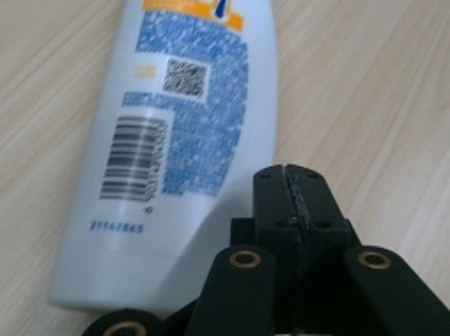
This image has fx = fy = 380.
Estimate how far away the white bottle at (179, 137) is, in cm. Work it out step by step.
Physical size ≈ 5.6 cm
Opposite edges: (96, 115), (271, 162)
Size in pixels = √((271 − 96)² + (162 − 115)²) = 181 px
Distance from the camera = focal length × physical size ÷ size in pixels = 380 × 5.6 ÷ 181 = 11.8 cm
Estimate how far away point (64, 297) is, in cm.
10.6
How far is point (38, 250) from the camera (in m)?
0.129
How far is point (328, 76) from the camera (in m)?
0.171
